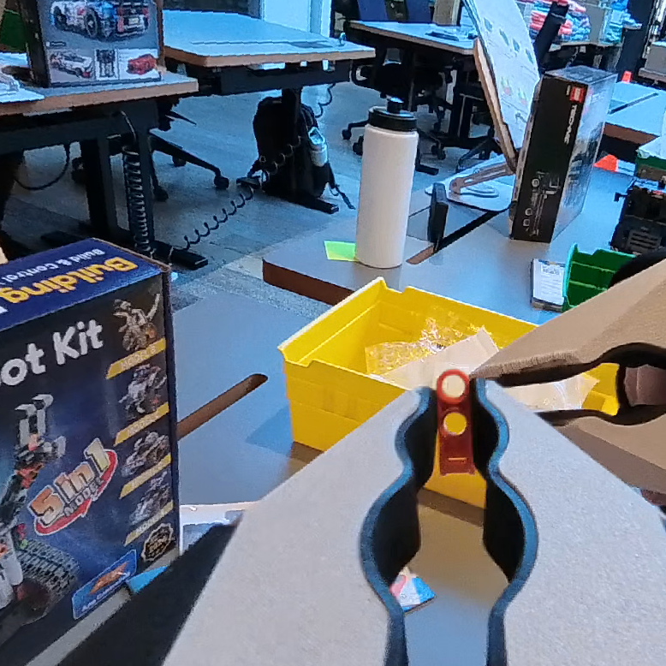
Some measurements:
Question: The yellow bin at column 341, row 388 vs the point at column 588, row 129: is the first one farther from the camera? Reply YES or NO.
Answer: NO

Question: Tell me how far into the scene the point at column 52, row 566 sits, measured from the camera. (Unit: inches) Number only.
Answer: 16.9

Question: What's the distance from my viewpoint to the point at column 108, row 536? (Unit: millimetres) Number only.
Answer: 465

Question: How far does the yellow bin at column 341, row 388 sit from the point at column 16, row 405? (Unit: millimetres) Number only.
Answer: 285

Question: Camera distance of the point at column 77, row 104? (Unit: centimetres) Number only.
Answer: 205.7

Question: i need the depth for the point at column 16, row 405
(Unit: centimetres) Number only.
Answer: 37.7

